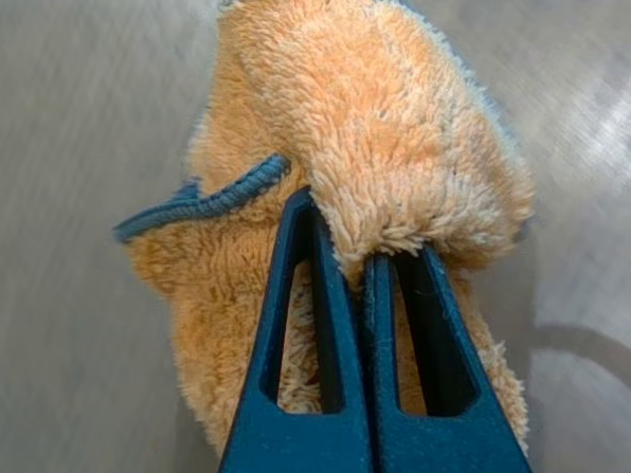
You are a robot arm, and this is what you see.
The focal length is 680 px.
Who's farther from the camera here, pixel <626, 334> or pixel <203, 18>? I'd go with pixel <203, 18>.
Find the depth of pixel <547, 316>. 0.204 m or so.
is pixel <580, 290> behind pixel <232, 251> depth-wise yes
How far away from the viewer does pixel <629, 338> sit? Maybe 0.198 m.
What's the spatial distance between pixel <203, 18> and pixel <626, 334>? It's about 0.165 m.
